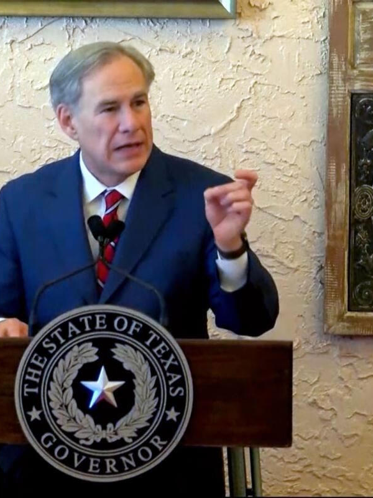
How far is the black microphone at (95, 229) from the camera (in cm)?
339.3
